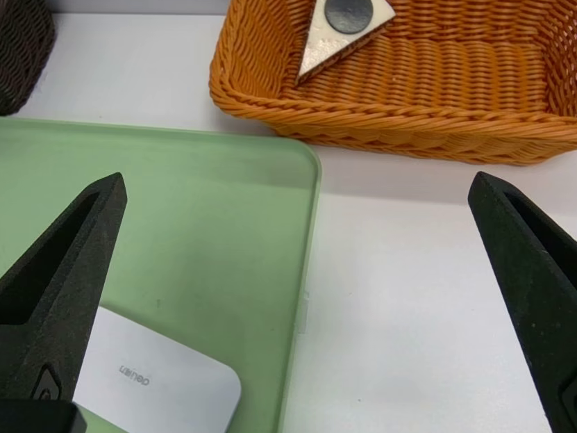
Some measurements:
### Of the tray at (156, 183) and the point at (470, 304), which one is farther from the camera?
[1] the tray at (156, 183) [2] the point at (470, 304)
[1] the tray at (156, 183)

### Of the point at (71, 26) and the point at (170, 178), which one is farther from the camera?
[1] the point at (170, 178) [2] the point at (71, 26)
[2] the point at (71, 26)

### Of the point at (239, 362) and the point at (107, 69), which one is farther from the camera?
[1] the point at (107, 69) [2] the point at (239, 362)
[1] the point at (107, 69)

